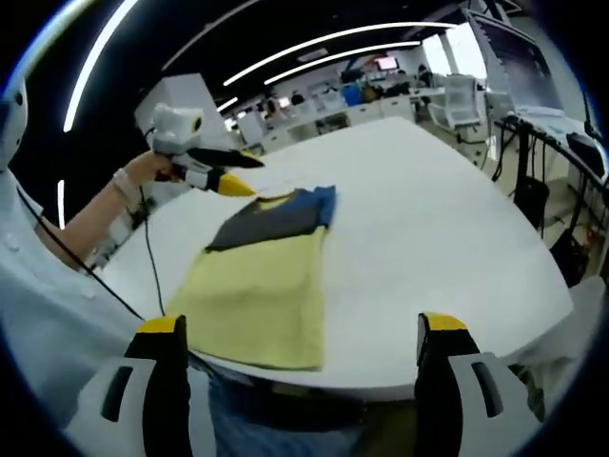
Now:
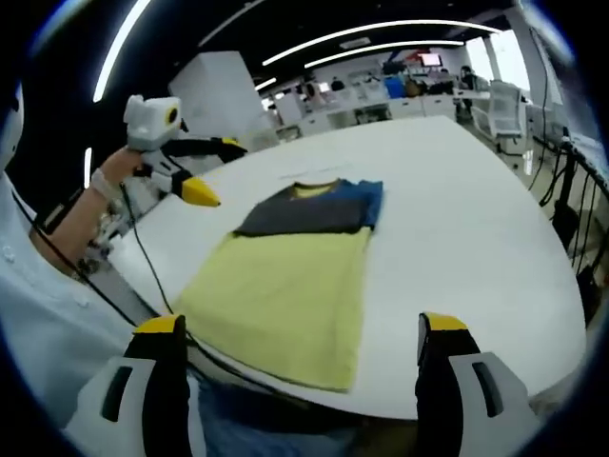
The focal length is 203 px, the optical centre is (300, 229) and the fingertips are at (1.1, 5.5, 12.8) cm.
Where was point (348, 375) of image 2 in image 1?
[316, 353]
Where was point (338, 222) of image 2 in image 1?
[295, 226]
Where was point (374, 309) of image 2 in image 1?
[333, 295]
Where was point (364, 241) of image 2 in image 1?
[320, 239]
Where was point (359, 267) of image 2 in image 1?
[316, 262]
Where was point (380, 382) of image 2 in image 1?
[346, 356]
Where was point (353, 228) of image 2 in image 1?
[309, 230]
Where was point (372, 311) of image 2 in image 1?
[332, 297]
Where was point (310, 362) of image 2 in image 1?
[281, 347]
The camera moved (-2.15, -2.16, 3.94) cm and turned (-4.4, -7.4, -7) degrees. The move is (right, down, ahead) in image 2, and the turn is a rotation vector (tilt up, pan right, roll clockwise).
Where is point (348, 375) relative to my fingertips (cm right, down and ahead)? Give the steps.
Match in image 1: (316, 353)
Lens distortion: too large to triangulate
Estimated depth ≈ 16.3 cm
Right of the camera ≈ 4.9 cm
Down from the camera ≈ 14.9 cm
From the fingertips = (right, down, depth) − fingertips = (4.9, 14.9, 16.3) − (1.1, 5.5, 12.8) = (3.8, 9.4, 3.5) cm
Is that point where the fingertips would close? no
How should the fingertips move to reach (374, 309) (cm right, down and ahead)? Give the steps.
Match in image 1: (333, 295)
Lens distortion: too large to triangulate
Estimated depth ≈ 21.6 cm
Right of the camera ≈ 8.8 cm
Down from the camera ≈ 9.6 cm
From the fingertips = (right, down, depth) − fingertips = (8.8, 9.6, 21.6) − (1.1, 5.5, 12.8) = (7.7, 4.1, 8.8) cm
Is that point where the fingertips would close? no
